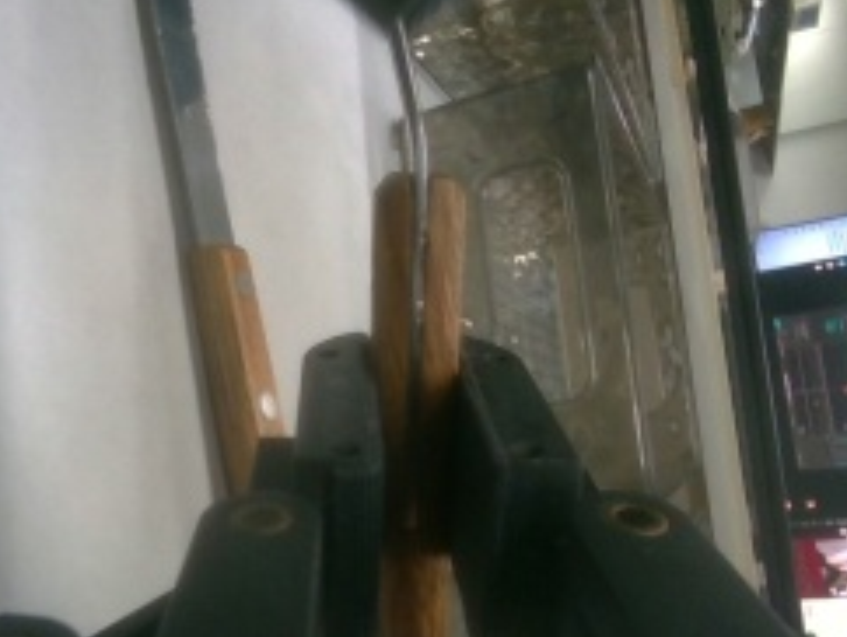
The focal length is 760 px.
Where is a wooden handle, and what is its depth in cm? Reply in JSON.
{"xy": [229, 313], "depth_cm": 16.9}
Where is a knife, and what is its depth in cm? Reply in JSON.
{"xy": [218, 264], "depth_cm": 16.9}
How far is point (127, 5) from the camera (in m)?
0.165
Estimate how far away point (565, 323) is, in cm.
25.6
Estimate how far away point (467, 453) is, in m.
0.085
